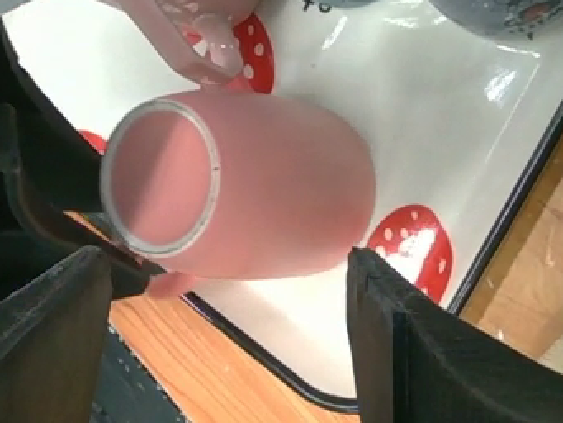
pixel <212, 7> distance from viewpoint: 13 inches
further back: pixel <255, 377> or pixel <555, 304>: pixel <255, 377>
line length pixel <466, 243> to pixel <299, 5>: 6 inches
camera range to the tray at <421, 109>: 12 inches
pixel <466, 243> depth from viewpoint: 12 inches
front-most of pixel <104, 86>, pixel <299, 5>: pixel <299, 5>
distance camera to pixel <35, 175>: 10 inches
